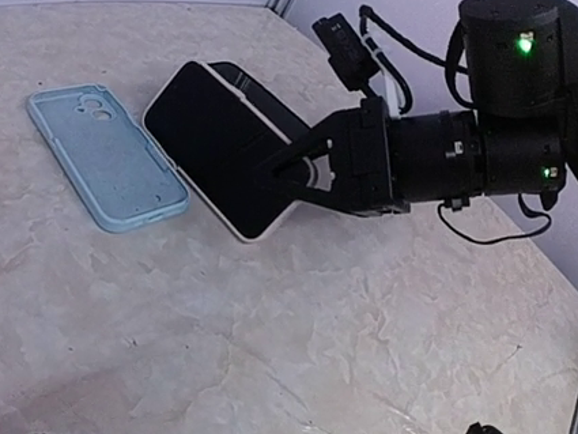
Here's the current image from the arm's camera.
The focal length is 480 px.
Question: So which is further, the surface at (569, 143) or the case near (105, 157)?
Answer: the case near (105, 157)

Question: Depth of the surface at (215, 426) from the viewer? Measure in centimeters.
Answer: ~24.1 cm

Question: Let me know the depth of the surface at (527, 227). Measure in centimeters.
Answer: ~69.4 cm

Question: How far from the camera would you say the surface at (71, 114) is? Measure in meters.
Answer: ~0.353 m

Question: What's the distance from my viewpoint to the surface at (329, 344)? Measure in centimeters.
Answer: ~32.2 cm

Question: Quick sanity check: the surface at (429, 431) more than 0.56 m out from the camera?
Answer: no

